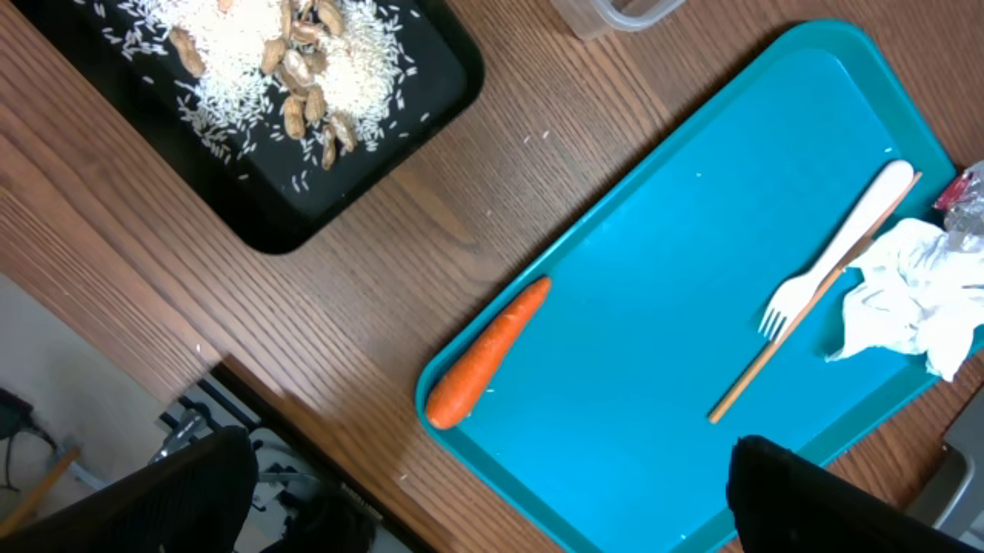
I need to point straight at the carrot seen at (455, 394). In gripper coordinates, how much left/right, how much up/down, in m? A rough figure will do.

0.03 metres left, 0.16 metres down

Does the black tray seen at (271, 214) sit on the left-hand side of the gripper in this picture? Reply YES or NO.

YES

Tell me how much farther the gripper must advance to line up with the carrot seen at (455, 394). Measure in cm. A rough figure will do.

22 centimetres

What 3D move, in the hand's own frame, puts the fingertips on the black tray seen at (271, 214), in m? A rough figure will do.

0.15 metres left, 0.04 metres down, 0.26 metres forward

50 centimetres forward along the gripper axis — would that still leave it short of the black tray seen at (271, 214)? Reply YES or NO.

NO

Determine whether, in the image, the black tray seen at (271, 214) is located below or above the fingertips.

above

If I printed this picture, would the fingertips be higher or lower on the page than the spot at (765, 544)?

higher

